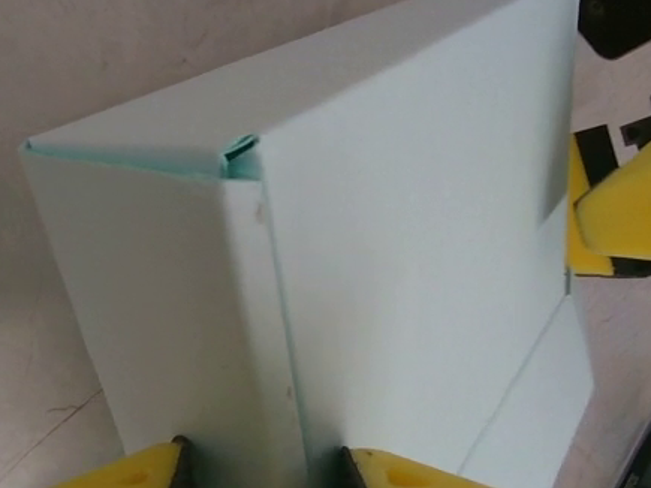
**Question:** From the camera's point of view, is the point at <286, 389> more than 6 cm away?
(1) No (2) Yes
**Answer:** (2)

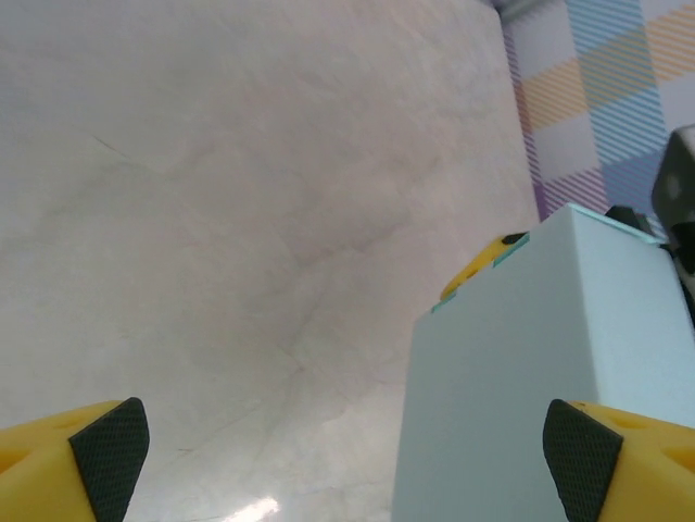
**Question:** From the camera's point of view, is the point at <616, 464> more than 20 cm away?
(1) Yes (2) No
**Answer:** (2)

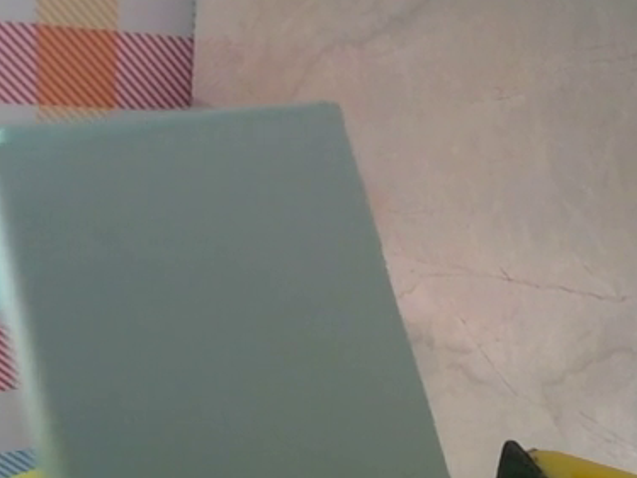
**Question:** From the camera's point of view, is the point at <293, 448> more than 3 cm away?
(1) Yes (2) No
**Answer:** (1)

